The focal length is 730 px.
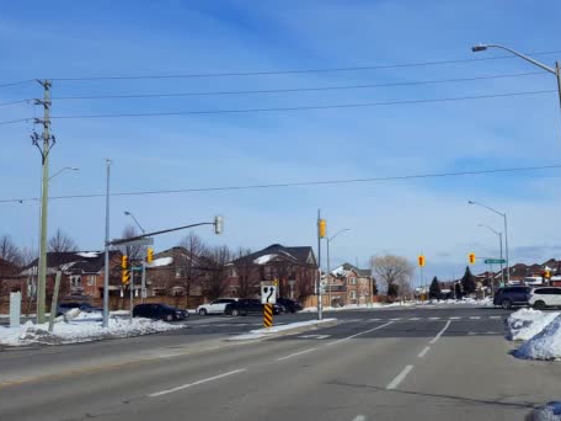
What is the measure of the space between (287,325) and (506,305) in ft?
89.0

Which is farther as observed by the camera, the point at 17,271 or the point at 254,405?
the point at 17,271

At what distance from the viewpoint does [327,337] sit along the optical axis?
1236 inches

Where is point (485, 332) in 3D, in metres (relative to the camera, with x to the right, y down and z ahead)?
(8.89, 5.32, 31.07)

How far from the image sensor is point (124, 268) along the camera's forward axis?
47.0 meters

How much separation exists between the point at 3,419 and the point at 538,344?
13.2m

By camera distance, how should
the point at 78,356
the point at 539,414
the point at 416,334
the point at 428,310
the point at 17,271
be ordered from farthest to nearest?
the point at 17,271, the point at 428,310, the point at 416,334, the point at 78,356, the point at 539,414

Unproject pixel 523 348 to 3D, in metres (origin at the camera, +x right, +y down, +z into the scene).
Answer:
(6.61, 3.77, 19.42)

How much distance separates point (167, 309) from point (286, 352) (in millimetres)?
39703

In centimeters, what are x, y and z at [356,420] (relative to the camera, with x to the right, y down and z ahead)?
(102, 283, 975)

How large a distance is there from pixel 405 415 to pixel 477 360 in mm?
9073

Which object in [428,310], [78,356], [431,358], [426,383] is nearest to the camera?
[426,383]

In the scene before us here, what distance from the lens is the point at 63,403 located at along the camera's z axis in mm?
12397

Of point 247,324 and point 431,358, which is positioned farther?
point 247,324

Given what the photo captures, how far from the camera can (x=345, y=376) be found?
15.4 metres

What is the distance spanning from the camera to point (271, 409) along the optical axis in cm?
1096

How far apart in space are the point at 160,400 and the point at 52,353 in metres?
15.7

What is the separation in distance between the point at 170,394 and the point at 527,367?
8135 mm

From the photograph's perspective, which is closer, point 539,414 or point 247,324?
point 539,414

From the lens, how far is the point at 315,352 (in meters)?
22.7

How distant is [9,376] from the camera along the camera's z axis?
17.8m

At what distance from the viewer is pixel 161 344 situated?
1198 inches

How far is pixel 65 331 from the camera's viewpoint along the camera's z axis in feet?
126
